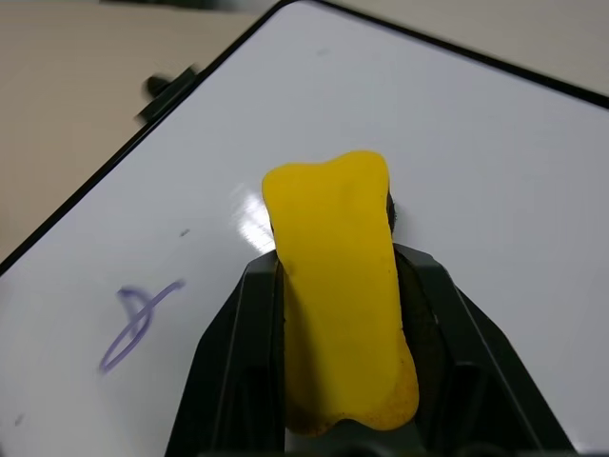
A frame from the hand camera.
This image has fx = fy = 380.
Measured from the camera, the surface at x=236, y=355 is 2.5 in away.
The eraser seen at x=338, y=285 lies at roughly 3.4 in from the camera.
Between the surface at x=417, y=315 and the surface at x=333, y=194, the object deeper in the scene is the surface at x=333, y=194.
Along the camera's viewing axis, the surface at x=247, y=278 is 3.2 in out.
